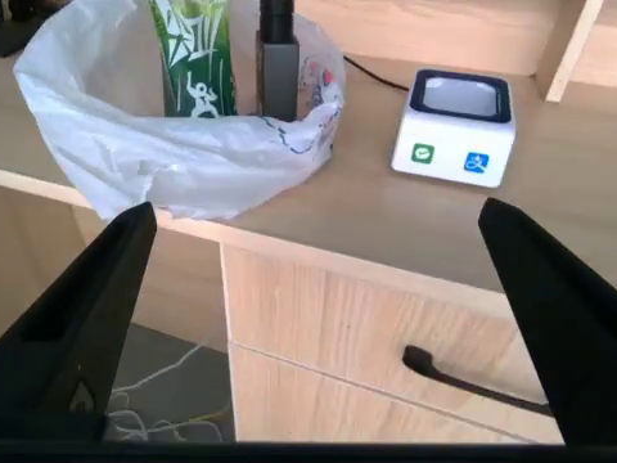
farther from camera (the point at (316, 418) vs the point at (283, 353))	The point at (316, 418)
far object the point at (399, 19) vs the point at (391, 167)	The point at (399, 19)
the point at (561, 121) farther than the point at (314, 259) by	7.8 in
